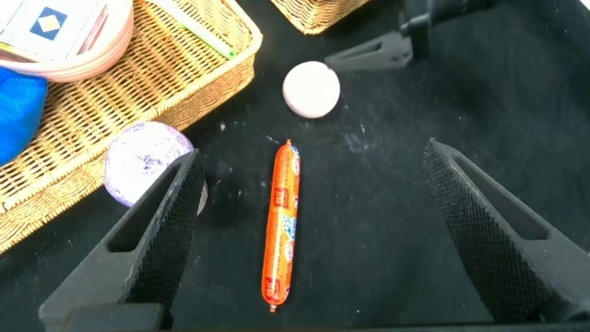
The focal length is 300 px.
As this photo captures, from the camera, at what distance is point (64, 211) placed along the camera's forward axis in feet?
0.937

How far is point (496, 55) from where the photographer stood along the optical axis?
1.578 feet

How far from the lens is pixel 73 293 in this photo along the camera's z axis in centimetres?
6.6

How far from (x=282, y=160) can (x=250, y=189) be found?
49 mm

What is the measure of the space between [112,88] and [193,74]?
0.088 metres

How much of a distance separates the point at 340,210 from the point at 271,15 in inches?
11.02

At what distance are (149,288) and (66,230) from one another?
272 mm

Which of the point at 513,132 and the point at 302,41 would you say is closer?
the point at 302,41

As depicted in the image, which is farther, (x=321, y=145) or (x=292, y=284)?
(x=321, y=145)

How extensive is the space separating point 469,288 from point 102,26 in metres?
0.501

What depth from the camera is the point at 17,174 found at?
0.914 ft

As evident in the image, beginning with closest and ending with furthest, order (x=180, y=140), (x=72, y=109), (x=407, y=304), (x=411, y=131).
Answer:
1. (x=180, y=140)
2. (x=72, y=109)
3. (x=407, y=304)
4. (x=411, y=131)

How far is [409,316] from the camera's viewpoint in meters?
0.328

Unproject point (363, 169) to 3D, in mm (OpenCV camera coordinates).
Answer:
(93, 5, 370)

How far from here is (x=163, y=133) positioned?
211mm

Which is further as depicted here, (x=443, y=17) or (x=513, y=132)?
(x=513, y=132)

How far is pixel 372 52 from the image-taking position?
0.264 metres

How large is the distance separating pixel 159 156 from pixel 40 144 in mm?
178

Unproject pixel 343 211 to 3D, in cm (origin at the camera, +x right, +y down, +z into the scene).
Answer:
(6.3, 5.5, 34.8)

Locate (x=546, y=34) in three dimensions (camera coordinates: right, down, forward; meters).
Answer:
(0.454, -0.230, 0.521)

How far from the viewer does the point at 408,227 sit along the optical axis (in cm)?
36.1

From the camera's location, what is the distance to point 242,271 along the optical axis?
305mm

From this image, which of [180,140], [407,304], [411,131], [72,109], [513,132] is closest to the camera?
[180,140]
